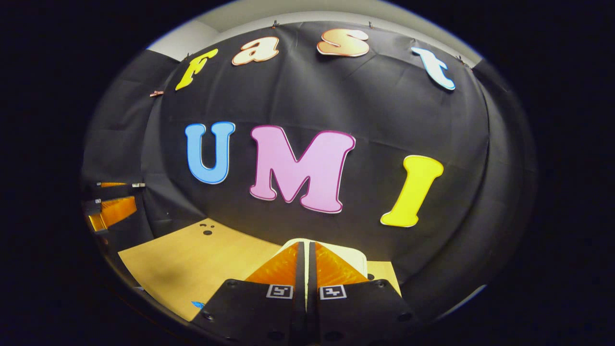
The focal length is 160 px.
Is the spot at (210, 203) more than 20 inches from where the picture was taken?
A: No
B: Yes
B

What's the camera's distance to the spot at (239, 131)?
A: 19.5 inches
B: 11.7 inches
A

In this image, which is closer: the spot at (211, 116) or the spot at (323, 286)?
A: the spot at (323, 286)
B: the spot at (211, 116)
A

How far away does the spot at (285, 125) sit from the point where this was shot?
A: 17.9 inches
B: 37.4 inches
A

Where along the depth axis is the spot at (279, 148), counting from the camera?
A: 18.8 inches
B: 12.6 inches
A

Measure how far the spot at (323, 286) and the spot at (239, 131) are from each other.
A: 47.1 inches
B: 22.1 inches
B

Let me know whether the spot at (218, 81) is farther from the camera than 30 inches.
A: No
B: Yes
A

